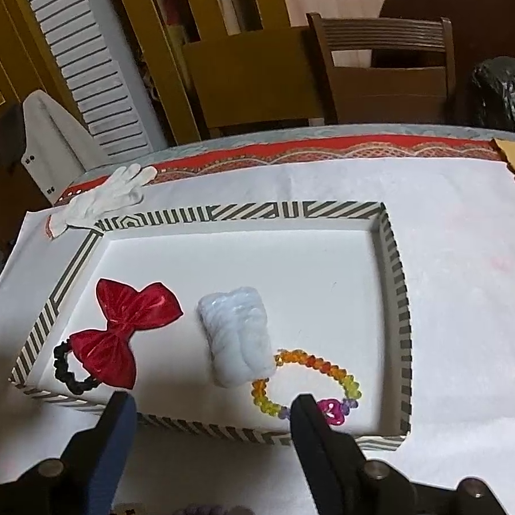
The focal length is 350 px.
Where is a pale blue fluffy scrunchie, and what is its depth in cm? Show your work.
Position in the image: (237, 336)
Endpoints: (208, 344), (268, 328)
Size in pixels = √((268 - 208)² + (344 - 328)²) = 62 px
Physical size ≈ 4.5 cm
Distance = focal length · physical size / size in pixels = 350 · 4.5 / 62 = 25.4 cm
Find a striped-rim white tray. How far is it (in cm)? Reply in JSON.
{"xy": [394, 285], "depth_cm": 26.0}
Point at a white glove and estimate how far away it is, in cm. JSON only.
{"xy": [106, 197], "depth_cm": 50.5}
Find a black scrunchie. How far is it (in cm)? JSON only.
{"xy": [123, 331], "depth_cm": 30.7}
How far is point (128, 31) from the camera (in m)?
0.862
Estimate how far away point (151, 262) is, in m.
0.385
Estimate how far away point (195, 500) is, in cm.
22.0
